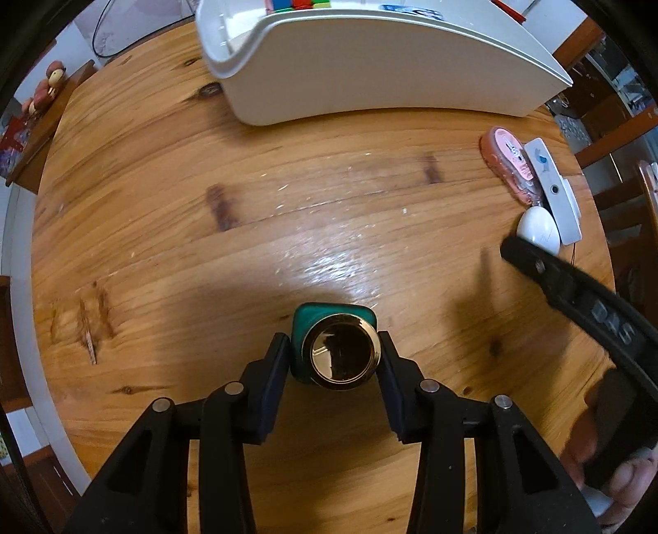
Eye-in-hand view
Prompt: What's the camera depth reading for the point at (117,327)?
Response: 0.120 m

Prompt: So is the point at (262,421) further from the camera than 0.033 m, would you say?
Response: yes

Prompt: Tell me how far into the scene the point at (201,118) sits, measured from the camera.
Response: 0.142 m

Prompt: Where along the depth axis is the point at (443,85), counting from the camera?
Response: 0.137 m

